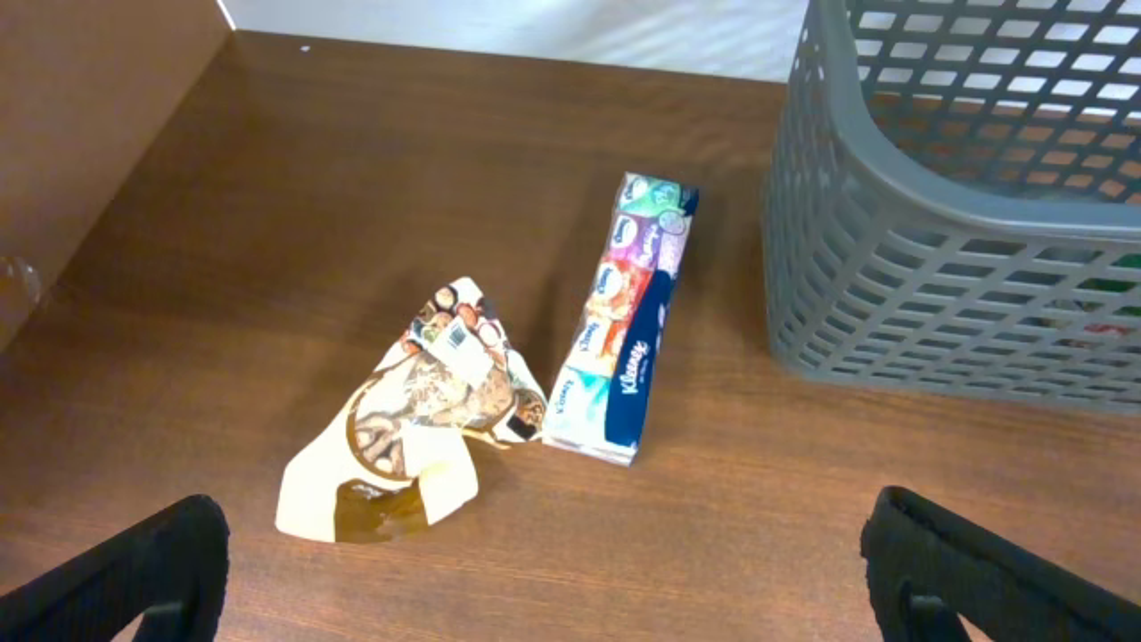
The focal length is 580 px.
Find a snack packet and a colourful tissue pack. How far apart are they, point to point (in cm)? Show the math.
Snack packet: at (378, 480), depth ≈ 42.3 cm
Colourful tissue pack: at (599, 395), depth ≈ 44.0 cm
Difference across the image ≈ 17.4 cm
Depth difference = 44.0 − 42.3 = 1.7 cm
Straight-line distance = √(difference across the image² + depth difference²) = √(17.4² + 1.7²) = 17.5 cm
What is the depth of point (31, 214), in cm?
53.3
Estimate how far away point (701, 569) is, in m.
0.43
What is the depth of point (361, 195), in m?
0.61
